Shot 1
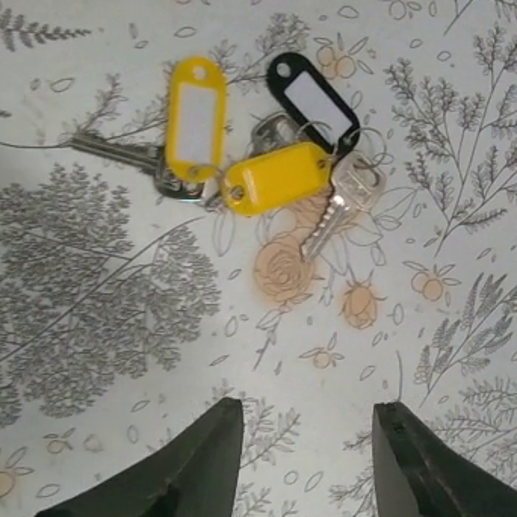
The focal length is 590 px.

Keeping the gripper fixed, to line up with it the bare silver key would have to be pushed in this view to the left.
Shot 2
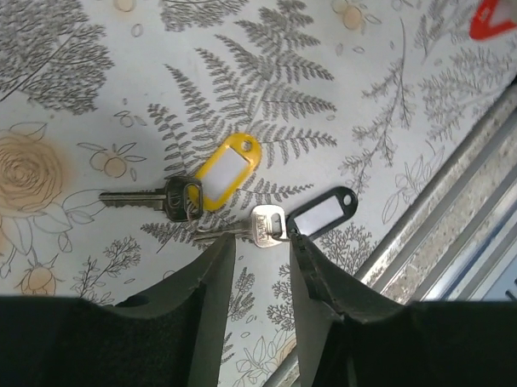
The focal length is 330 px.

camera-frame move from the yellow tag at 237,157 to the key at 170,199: 35 mm to the left, 23 mm down and 6 mm back
